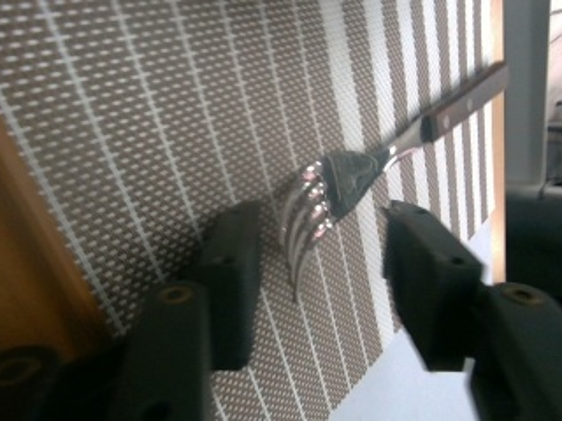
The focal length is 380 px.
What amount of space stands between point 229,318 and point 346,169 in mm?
74

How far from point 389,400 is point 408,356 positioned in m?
0.02

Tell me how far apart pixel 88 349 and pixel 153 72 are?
5.5 cm

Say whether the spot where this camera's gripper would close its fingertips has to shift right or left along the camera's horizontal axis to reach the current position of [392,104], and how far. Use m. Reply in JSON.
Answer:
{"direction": "right", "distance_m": 0.032}

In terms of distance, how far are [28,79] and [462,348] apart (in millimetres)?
92

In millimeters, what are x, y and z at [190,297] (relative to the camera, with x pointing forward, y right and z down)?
(63, -15, 14)

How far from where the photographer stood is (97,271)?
7.8 centimetres

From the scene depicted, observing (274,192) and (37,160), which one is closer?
(37,160)

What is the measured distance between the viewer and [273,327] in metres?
0.12

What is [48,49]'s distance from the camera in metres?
0.07

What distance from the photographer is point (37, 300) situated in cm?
6.7

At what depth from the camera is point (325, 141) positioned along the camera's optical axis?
0.397 ft

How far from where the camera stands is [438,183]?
187mm

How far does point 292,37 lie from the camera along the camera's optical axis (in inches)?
4.09

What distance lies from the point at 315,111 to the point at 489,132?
0.17 m

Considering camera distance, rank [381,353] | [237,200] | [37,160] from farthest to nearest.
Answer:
[381,353] → [237,200] → [37,160]

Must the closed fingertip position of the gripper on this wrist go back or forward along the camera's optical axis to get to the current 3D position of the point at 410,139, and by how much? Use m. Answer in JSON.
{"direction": "forward", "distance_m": 0.045}

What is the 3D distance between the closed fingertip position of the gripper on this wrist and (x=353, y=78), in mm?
54

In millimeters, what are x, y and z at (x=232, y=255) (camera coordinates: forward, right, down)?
(70, -9, 8)

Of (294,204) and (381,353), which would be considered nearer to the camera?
(294,204)

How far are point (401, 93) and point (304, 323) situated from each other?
9.6 centimetres

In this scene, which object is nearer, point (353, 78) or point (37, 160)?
point (37, 160)

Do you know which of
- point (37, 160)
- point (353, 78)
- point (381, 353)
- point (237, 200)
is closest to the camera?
point (37, 160)

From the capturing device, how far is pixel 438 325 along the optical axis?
0.236ft

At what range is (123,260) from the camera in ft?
0.27

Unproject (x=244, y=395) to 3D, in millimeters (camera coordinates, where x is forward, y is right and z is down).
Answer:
(113, -11, 55)

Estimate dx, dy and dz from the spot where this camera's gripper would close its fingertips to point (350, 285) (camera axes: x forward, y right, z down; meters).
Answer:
(0.032, 0.015, 0.022)
